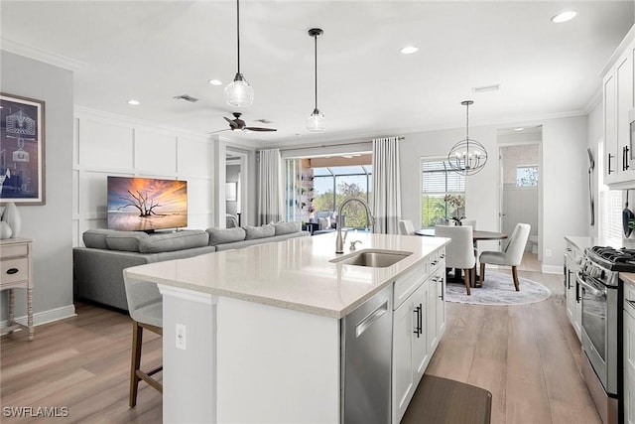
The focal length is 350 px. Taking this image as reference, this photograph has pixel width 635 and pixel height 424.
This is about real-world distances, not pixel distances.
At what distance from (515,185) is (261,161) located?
6.25 m

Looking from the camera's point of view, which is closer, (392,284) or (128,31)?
(392,284)

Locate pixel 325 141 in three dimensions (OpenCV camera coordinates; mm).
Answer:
(192, -1604, 7980)

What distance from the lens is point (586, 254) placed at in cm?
243

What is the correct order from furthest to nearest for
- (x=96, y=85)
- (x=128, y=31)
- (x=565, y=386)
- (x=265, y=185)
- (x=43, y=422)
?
(x=265, y=185) → (x=96, y=85) → (x=128, y=31) → (x=565, y=386) → (x=43, y=422)

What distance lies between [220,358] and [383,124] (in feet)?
19.2

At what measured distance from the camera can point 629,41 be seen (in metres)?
2.37

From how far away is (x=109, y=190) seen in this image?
5.77 meters

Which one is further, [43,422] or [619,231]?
[619,231]

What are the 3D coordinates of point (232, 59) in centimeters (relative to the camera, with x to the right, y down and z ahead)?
(-88, -158, 362)

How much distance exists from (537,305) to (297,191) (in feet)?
19.4

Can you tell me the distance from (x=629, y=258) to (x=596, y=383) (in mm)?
764

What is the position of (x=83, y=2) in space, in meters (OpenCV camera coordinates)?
(-1.75, -1.57, 2.63)

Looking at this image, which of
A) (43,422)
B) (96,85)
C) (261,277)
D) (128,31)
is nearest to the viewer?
(261,277)

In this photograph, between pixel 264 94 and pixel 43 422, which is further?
pixel 264 94

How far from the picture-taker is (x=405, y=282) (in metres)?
1.87

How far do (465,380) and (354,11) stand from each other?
2.84m

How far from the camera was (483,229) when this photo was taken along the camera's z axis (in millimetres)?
6352

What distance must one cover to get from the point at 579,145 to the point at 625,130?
144 inches

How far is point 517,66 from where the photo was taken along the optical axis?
12.3ft

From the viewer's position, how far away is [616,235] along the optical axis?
410 cm

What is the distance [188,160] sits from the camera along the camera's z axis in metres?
7.26

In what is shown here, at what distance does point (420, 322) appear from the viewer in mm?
2148
